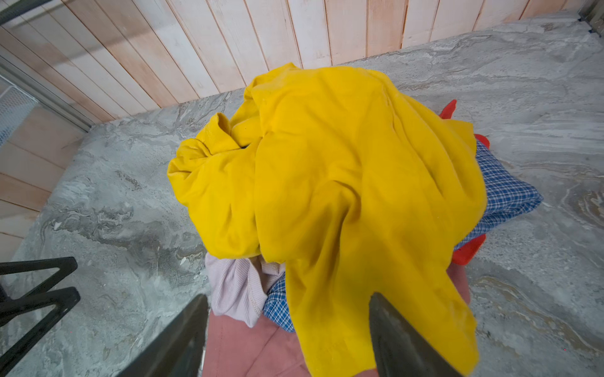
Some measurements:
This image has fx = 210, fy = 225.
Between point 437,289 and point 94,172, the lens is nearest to point 437,289.
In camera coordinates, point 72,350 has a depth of 327 millimeters.
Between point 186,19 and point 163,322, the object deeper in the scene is point 186,19.
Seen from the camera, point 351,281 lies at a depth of 137 millimeters.
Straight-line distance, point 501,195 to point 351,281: 179 millimeters.
